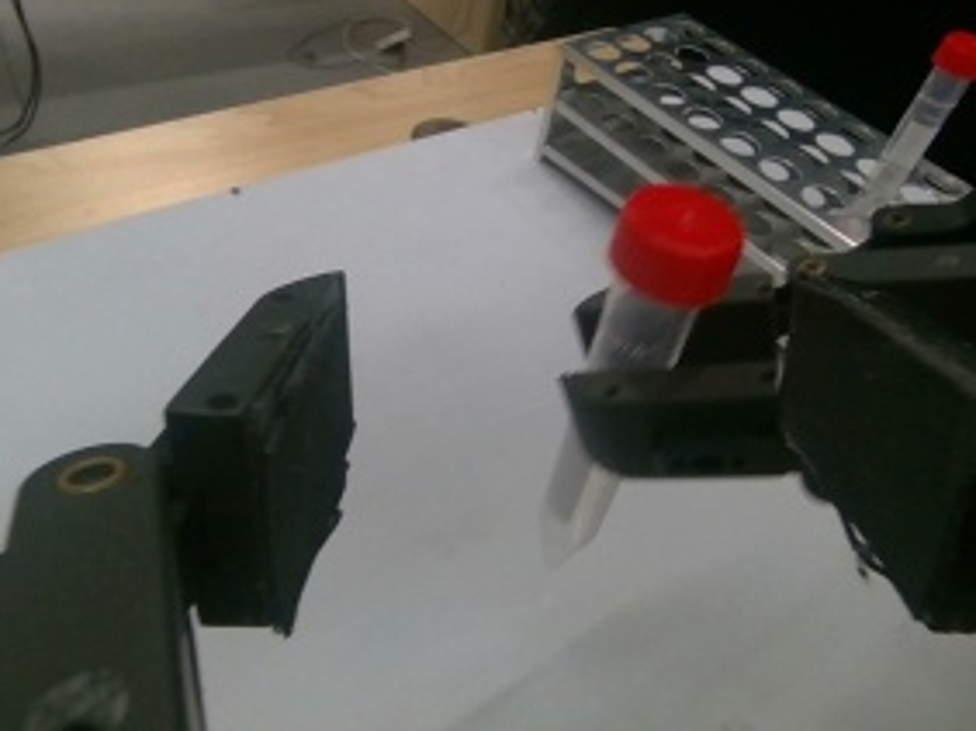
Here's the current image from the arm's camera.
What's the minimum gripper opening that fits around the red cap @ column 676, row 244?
2.0 centimetres
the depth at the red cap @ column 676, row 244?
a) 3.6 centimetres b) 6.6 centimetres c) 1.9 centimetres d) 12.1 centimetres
d) 12.1 centimetres
